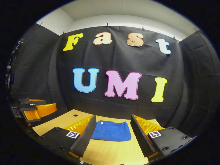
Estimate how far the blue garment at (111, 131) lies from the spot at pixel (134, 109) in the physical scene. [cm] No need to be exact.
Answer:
~37 centimeters.
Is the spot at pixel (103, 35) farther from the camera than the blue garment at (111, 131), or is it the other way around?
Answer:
The spot at pixel (103, 35).
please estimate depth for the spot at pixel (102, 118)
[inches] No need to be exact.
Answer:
~29 inches.
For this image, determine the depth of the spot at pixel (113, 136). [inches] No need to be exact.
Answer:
~16 inches.
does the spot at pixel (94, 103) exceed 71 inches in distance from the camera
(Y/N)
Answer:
N.
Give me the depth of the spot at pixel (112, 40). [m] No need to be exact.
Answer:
~0.71 meters.
